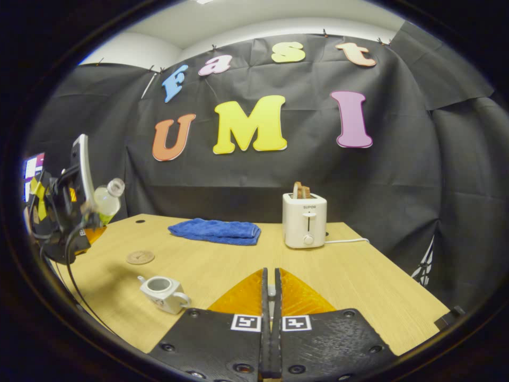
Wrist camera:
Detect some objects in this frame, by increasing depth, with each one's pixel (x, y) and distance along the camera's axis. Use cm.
1. white toaster: [304, 220], 48.0 cm
2. blue towel: [217, 231], 58.8 cm
3. pink letter: [353, 134], 60.6 cm
4. yellow letter: [265, 117], 70.5 cm
5. orange letter: [160, 152], 82.2 cm

